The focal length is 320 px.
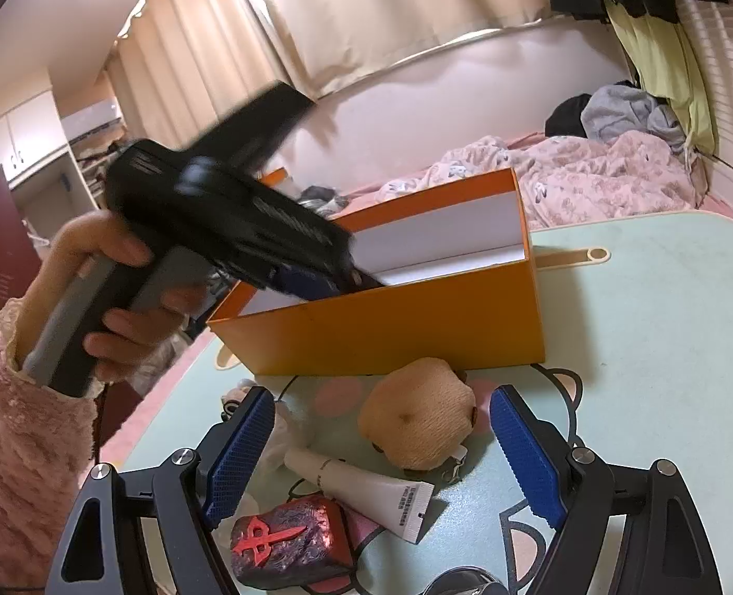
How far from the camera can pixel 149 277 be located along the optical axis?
134mm

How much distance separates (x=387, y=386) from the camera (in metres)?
0.157

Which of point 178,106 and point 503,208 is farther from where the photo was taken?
point 178,106

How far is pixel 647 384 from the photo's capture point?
10.6 centimetres

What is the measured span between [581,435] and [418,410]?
0.078m

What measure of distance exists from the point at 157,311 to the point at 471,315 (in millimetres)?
157

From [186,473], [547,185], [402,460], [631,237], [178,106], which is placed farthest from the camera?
[178,106]

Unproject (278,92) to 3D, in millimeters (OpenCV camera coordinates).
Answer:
(-51, -116, 149)

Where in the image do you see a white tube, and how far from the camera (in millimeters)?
(366, 490), 129 millimeters

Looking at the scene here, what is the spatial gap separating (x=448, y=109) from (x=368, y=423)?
1.476m

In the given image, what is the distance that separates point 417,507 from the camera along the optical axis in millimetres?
116

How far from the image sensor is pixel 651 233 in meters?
0.180

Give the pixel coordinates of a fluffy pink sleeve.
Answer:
(22, 444)

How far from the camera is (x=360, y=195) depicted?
1.670 metres

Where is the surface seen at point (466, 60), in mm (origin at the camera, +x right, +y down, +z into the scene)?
(415, -1032, 1060)

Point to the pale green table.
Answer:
[669,302]

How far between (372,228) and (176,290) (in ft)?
0.638

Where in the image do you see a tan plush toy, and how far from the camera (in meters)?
[417,426], 0.131 meters

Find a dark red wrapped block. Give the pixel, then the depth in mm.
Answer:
[286, 541], 109 mm

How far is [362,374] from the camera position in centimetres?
21.5

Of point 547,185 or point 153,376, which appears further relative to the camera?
point 153,376

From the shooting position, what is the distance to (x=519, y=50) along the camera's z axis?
0.936 metres
